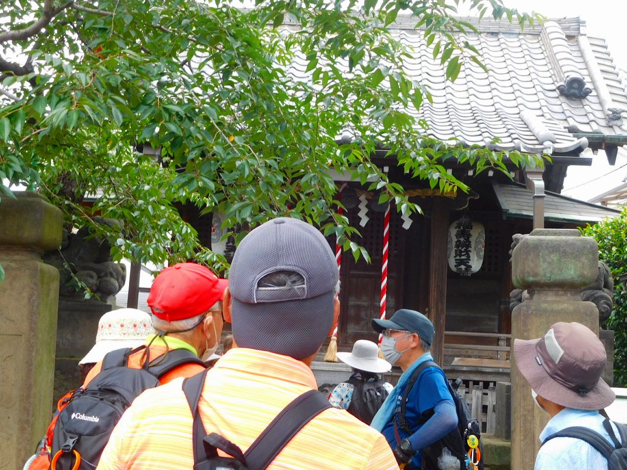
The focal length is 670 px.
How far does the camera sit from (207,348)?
2632 millimetres

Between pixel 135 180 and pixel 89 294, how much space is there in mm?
1022

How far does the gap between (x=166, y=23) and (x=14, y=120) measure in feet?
4.35

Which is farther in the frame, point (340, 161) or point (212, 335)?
point (340, 161)

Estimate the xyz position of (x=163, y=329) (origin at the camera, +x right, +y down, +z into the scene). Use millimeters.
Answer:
(-558, 351, 2470)

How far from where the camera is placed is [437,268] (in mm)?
9113

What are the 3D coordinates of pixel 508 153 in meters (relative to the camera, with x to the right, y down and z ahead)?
(1.24, -0.52, 4.26)

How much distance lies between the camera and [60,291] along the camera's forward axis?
18.4 ft

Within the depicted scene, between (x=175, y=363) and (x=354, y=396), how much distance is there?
2791 mm

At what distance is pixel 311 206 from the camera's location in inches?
154

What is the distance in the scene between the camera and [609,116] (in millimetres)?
9436

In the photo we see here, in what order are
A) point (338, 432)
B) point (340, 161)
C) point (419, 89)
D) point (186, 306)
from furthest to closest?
point (340, 161) → point (419, 89) → point (186, 306) → point (338, 432)

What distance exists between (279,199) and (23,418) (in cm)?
211

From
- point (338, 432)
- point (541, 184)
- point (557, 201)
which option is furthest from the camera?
point (557, 201)

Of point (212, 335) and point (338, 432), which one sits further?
point (212, 335)

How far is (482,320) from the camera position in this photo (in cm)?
1004

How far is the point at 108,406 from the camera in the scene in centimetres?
214

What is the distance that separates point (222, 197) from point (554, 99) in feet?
26.6

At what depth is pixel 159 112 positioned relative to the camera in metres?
3.43

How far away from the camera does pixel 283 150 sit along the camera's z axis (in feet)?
13.2

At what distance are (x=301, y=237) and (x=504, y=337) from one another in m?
8.49

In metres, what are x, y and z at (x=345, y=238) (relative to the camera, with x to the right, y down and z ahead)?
(0.19, 0.02, 3.96)

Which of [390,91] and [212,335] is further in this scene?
[390,91]
